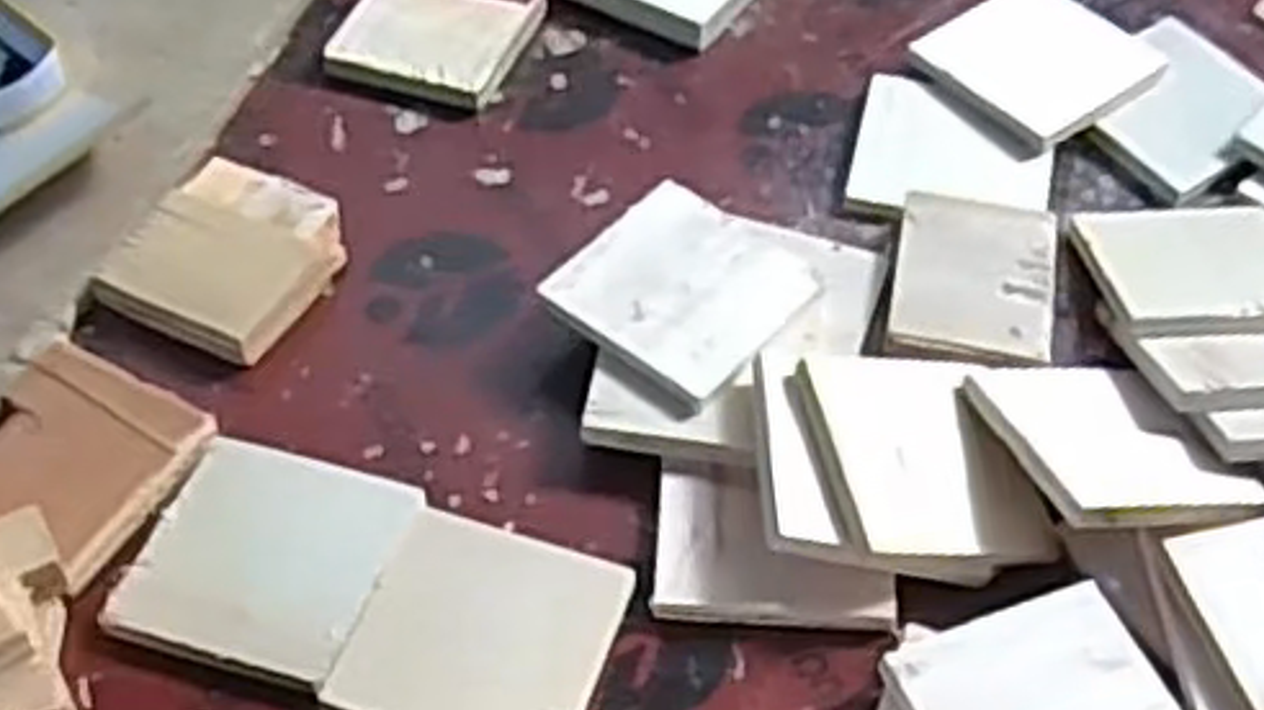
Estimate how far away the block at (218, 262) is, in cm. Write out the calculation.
Opposite edges: (299, 183), (156, 332)
Real size: about 9.2 cm
Size in the image = sqrt((299 - 156)^2 + (332 - 183)^2) = 207 px
Focal length: about 1560 px
Distance = focal length * real size / size in the image = 1560 * 9.2 / 207 = 69.3 cm
